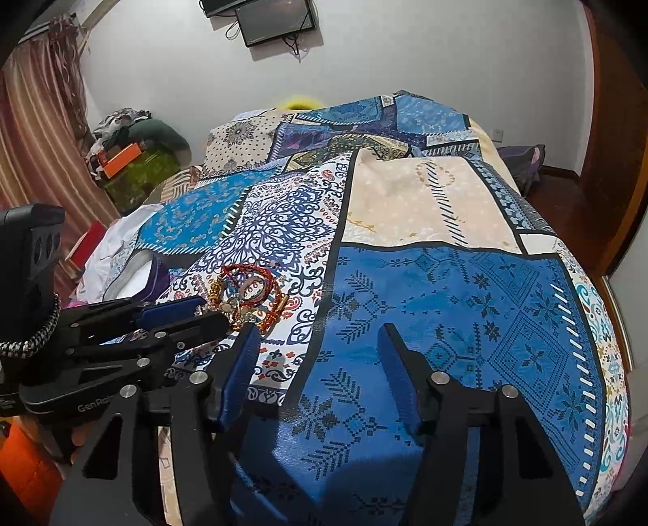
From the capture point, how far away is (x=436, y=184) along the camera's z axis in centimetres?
26.4

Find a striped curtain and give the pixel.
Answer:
[37,134]

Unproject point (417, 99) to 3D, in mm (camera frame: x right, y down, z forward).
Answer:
(304, -504, 580)

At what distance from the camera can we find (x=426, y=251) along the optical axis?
0.566ft

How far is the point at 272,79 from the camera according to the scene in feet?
3.76

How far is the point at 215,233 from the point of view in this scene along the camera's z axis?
1.055 ft

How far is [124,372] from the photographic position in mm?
81

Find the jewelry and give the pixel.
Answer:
[251, 295]

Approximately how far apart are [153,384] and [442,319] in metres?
0.16

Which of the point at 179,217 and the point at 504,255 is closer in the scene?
the point at 504,255

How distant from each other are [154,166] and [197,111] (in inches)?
18.85

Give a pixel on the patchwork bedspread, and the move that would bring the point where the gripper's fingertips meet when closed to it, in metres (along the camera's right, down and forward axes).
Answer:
(466, 308), offset (0.090, -0.012, 0.001)

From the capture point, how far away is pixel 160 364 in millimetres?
102

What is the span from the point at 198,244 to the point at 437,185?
0.32 m

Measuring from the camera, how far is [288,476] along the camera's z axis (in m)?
0.07

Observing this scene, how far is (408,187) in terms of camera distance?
0.26 metres

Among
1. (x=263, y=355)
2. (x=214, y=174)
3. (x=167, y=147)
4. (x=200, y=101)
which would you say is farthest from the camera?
(x=167, y=147)

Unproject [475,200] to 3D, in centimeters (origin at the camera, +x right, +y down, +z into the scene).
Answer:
(17.1, -7.2, 22.2)

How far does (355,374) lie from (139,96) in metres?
2.16

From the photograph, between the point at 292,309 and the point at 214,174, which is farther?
the point at 214,174
